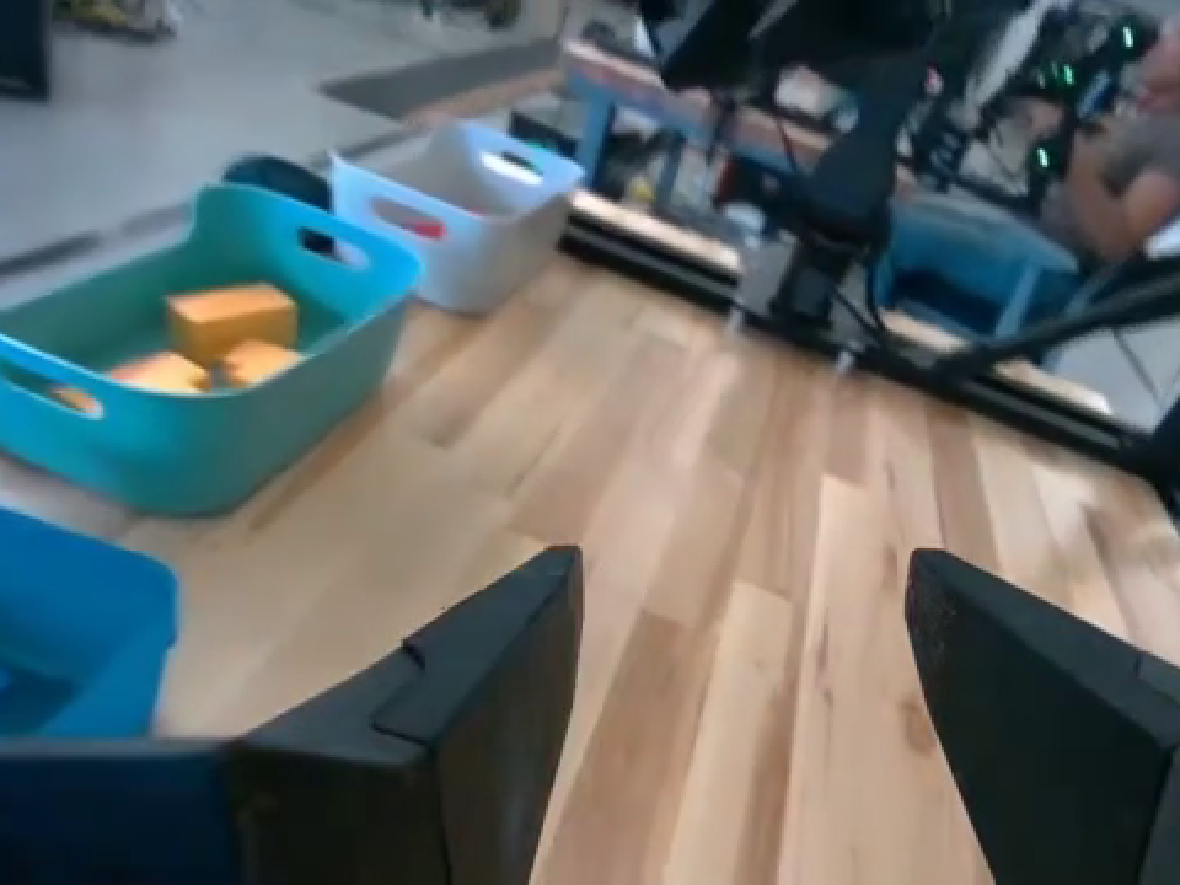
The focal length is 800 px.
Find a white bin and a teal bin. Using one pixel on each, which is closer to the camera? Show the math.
White bin: pixel (492, 247), depth ≈ 55.7 cm
Teal bin: pixel (175, 453), depth ≈ 32.7 cm
Depths: 32.7 < 55.7
Answer: teal bin
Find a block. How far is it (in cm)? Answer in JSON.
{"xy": [220, 318], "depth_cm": 43.6}
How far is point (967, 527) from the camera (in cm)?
56.7
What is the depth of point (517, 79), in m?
4.578
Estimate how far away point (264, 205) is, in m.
0.472
